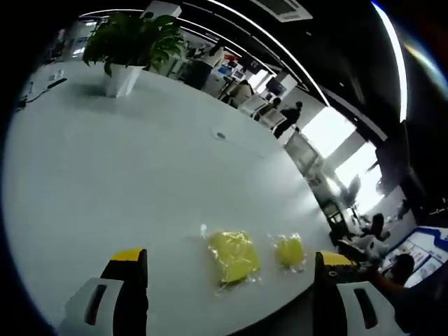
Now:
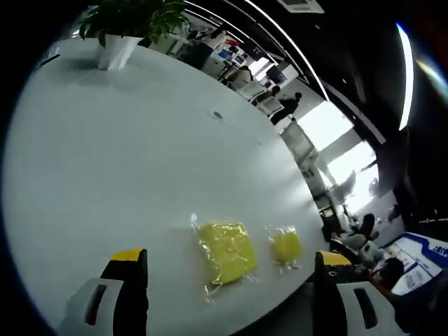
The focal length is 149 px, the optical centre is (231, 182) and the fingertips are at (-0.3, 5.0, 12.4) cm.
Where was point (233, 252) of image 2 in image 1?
[238, 255]
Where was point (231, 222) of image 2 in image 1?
[235, 231]
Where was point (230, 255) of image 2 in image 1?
[235, 257]
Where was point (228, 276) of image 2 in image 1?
[234, 276]
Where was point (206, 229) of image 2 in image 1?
[214, 237]
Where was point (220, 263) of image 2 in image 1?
[227, 265]
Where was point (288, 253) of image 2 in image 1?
[291, 257]
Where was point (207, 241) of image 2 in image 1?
[215, 246]
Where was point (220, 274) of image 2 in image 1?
[226, 274]
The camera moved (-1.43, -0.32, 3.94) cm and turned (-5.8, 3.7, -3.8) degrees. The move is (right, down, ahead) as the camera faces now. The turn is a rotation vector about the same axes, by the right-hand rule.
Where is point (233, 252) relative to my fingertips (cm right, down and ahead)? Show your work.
Match in image 1: (238, 255)
Lens distortion: too large to triangulate
Depth by eye ≈ 19.4 cm
Right of the camera ≈ 0.2 cm
Down from the camera ≈ 9.9 cm
Offset = (right, down, depth) - fingertips = (0.2, 9.9, 19.4) - (-0.3, 5.0, 12.4) = (0.5, 4.9, 7.0) cm
Between the fingers? no
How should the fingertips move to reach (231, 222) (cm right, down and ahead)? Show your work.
Match in image 1: (235, 231)
Lens distortion: small
With the camera's turn undone = (235, 231) rotated by (5.8, -3.7, 3.8) degrees = (223, 215)
Shift in x = 223 - 231 = -8 px, too small to triangulate
Depth by eye ≈ 27.5 cm
Right of the camera ≈ -0.1 cm
Down from the camera ≈ 7.6 cm
Offset = (right, down, depth) - fingertips = (-0.1, 7.6, 27.5) - (-0.3, 5.0, 12.4) = (0.2, 2.6, 15.1) cm
Between the fingers? no
